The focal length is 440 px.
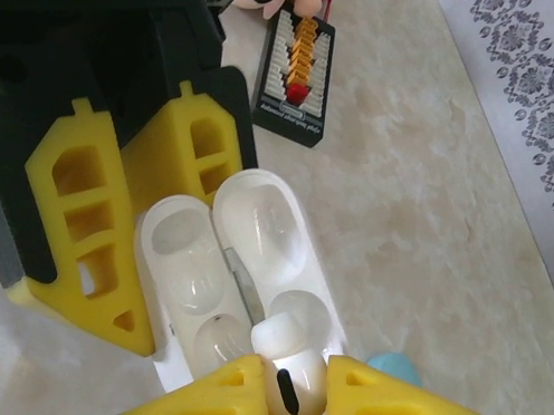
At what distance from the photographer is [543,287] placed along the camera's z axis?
19.78 inches

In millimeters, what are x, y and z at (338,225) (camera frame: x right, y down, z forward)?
(55, 17, 392)

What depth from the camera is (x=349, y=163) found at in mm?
424

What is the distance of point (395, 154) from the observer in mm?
461

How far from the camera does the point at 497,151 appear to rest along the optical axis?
0.555 meters

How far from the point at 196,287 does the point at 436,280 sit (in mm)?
367

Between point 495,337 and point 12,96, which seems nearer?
point 12,96

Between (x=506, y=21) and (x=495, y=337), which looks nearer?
(x=495, y=337)

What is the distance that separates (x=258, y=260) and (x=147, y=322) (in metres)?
0.031

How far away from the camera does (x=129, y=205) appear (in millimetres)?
103

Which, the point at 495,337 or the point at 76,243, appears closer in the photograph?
the point at 76,243

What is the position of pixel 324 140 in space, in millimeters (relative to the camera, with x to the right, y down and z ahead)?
(45, -64, 420)

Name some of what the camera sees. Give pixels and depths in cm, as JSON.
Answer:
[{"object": "black card", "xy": [301, 78], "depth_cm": 40.3}, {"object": "glossy white earbud", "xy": [292, 374], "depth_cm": 8.5}]

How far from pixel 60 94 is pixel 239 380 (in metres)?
0.068

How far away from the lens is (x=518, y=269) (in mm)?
491

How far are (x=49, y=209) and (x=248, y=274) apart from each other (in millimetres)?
47

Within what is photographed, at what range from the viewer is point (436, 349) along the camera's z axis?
39.6 cm

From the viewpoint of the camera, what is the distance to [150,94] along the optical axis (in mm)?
114
